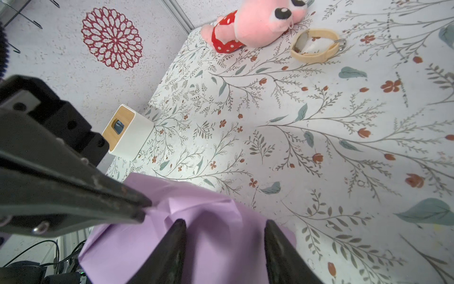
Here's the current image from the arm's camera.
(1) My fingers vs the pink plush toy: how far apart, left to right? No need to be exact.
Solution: Right 5 cm
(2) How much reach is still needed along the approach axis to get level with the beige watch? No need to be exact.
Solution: Approx. 19 cm
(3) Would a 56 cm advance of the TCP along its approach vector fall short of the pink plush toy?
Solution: No
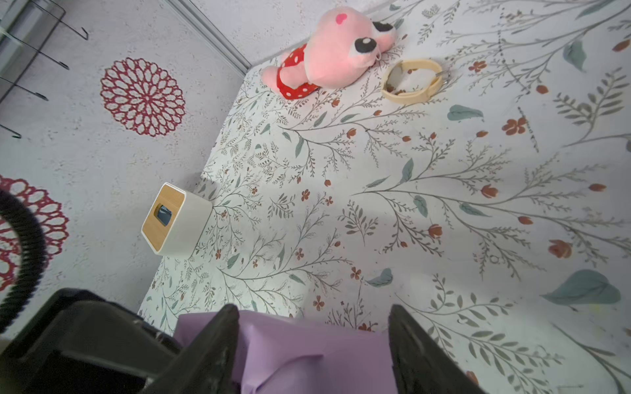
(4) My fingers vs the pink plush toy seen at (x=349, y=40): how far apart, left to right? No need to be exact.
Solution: Right 5 cm
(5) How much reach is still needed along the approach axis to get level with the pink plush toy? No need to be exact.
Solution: Approx. 27 cm
